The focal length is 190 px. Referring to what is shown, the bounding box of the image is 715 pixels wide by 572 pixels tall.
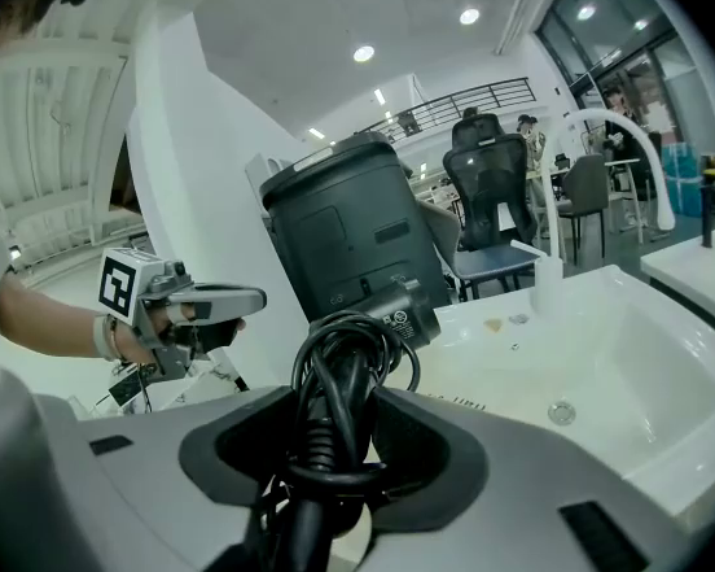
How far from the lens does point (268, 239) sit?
61.9 cm

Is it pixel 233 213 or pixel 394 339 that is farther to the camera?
pixel 233 213

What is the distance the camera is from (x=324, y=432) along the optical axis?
0.09 metres

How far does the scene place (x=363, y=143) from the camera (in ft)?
1.71

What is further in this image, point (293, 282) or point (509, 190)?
point (509, 190)

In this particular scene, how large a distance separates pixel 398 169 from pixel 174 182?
0.69 m

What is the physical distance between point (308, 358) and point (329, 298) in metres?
0.61

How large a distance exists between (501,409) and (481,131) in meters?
1.27

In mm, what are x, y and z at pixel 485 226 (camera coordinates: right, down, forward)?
(792, -367, 1092)

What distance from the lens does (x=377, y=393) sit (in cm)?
9.6

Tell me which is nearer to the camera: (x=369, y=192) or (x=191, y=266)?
(x=191, y=266)

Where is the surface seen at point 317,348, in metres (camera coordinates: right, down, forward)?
(-0.024, 0.038, 0.115)

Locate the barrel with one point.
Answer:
(397, 314)

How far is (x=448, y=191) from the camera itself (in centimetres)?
437.1

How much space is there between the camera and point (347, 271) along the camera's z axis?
2.220 ft

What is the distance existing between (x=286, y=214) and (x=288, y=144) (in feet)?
8.93

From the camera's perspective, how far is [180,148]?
0.35m

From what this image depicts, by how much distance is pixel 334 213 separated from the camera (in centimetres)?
62.3
